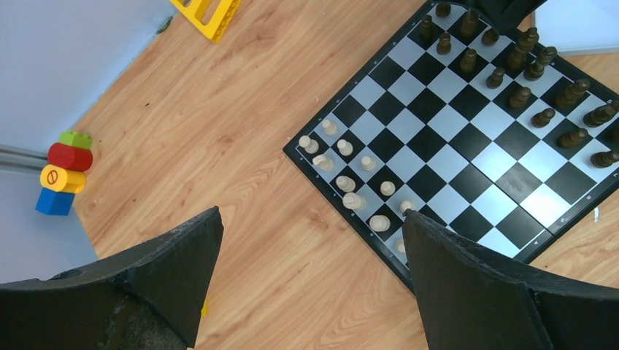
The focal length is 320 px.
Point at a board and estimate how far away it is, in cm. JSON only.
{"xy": [486, 174], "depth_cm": 33.3}
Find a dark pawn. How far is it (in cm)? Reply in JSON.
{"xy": [570, 138], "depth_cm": 30.5}
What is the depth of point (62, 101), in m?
0.536
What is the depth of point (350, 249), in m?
0.383
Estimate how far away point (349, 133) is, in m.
0.387
